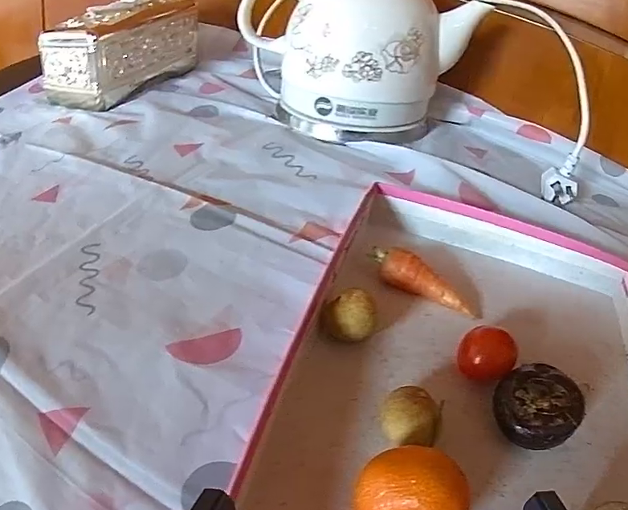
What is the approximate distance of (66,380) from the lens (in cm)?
20.9

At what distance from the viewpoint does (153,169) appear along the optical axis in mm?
379

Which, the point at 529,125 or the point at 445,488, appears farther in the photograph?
the point at 529,125

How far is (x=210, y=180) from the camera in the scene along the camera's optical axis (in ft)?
1.204

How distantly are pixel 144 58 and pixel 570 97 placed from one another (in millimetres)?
462

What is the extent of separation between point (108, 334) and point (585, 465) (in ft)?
0.799

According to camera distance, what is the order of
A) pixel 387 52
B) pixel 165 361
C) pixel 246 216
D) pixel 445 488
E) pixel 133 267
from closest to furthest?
pixel 445 488
pixel 165 361
pixel 133 267
pixel 246 216
pixel 387 52

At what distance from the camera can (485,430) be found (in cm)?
20.2

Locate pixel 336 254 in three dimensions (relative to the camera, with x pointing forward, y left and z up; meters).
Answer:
(0.255, -0.011, 0.000)

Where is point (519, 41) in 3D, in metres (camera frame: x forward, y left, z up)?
(0.463, -0.206, 0.240)

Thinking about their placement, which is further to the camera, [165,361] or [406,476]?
[165,361]

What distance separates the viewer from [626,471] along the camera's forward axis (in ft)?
0.611

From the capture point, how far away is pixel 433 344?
24.2 cm

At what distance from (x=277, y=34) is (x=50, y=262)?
430 millimetres

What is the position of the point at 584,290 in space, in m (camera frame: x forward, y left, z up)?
(0.296, -0.180, -0.017)

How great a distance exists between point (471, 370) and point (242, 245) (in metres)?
0.157

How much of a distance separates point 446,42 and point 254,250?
276 mm

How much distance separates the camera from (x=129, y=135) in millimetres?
433

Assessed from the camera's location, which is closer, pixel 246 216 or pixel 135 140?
pixel 246 216

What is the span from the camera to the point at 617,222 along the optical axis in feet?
1.312

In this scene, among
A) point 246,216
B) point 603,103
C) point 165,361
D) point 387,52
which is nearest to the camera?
point 165,361

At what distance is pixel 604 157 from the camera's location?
1.471 feet

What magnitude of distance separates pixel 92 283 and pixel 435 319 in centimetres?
19.5
